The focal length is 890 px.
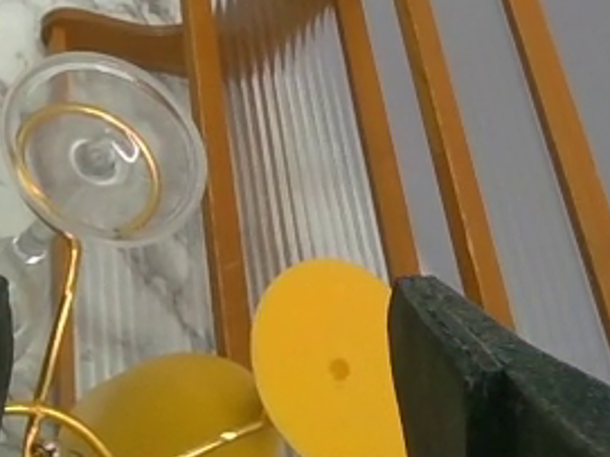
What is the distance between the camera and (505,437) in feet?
0.30

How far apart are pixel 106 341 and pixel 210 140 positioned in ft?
0.56

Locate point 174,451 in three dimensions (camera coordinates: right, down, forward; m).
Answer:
(-0.047, 0.079, 0.317)

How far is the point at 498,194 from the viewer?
419 mm

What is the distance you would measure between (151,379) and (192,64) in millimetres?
230

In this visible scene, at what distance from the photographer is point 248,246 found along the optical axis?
0.50 m

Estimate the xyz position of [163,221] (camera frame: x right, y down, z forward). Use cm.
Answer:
(-4.4, -0.2, 27.4)

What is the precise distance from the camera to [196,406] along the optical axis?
33.1 cm

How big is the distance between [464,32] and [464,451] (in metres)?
0.40

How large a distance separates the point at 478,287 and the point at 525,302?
0.120ft

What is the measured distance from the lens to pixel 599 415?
0.293 feet

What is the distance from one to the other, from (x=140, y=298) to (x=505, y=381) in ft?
1.75

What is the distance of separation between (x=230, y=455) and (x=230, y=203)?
188 millimetres

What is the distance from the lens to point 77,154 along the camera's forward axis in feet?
0.91

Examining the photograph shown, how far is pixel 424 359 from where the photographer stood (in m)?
0.13

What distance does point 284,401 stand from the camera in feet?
0.90

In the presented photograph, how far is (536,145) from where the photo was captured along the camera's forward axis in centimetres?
45.0

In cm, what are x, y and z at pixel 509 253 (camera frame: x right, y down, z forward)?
(9.0, 1.0, 39.9)
